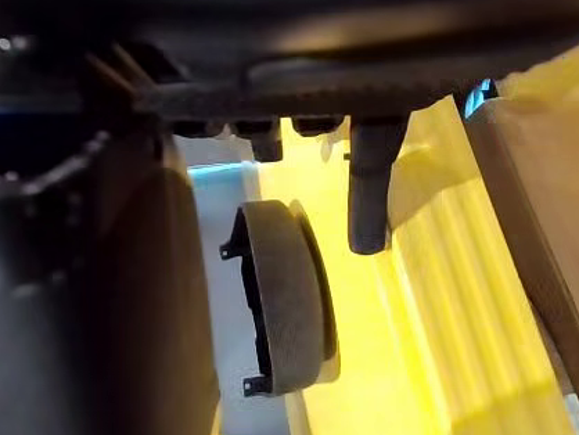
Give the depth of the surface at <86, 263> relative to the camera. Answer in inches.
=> Around 1.7 inches.
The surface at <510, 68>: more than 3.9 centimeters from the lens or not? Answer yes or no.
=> yes
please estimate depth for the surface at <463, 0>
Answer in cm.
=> Close to 5.0 centimeters.
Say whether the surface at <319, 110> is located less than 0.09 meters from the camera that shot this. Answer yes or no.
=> yes
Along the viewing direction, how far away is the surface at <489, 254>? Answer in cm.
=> It's roughly 14.2 centimeters from the lens.
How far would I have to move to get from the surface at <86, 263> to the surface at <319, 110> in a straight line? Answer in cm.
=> ~4.4 centimeters
